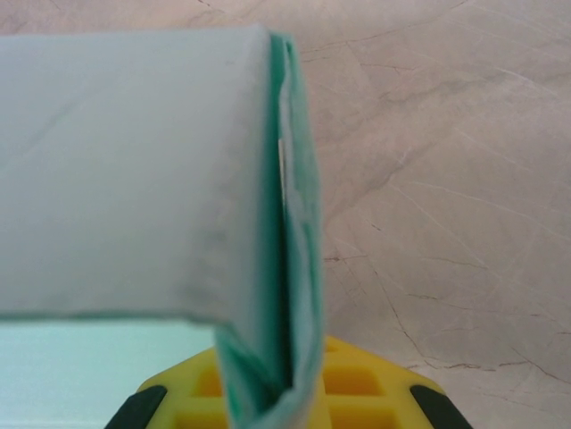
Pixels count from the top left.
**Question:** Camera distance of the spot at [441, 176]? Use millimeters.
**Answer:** 157 millimeters.

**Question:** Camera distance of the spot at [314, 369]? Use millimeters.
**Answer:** 69 millimeters.

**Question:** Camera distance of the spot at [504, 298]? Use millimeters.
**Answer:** 138 millimeters.

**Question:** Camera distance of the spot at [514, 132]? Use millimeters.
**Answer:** 150 millimeters.

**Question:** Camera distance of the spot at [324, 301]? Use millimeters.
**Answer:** 162 millimeters.

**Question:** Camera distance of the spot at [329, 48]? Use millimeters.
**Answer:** 192 millimeters.

